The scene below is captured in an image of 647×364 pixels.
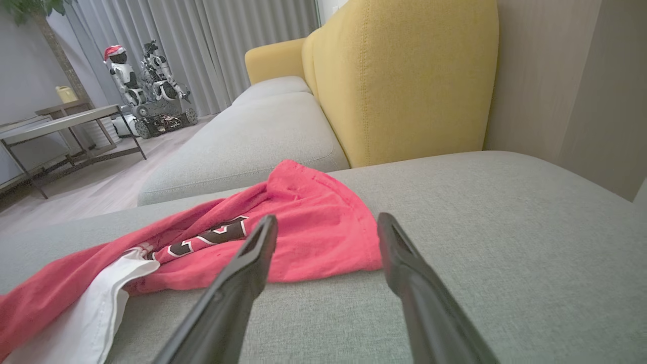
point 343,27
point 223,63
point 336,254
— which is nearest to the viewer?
point 336,254

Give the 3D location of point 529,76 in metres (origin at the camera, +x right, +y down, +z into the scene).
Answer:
(0.382, -0.235, 0.449)

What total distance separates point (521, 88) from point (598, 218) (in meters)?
0.34

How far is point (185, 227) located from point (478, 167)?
422 mm

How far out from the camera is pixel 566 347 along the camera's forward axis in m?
0.16

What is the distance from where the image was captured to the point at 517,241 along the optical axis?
236 mm

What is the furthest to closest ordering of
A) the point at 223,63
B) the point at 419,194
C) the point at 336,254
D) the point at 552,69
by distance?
the point at 223,63 > the point at 552,69 > the point at 419,194 > the point at 336,254

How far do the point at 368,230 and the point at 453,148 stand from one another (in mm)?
434

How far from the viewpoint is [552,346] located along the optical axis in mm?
159

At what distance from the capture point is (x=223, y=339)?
0.06 meters

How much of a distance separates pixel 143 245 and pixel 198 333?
0.25 m

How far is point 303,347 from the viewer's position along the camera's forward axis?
182 millimetres

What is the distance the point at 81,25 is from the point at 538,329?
4648mm

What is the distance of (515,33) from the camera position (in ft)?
1.49

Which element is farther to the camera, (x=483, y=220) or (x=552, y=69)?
(x=552, y=69)

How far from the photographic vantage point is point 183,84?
315.5 cm

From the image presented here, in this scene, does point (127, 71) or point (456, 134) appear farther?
point (127, 71)

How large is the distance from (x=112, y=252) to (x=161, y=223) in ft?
0.17

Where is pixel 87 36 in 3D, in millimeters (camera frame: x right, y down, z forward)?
(-2901, -2038, 2879)

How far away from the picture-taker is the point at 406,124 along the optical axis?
0.53m

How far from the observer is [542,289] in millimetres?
192

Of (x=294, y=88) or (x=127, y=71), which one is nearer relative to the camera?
(x=294, y=88)

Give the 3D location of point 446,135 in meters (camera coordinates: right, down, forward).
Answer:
(0.271, -0.149, 0.550)
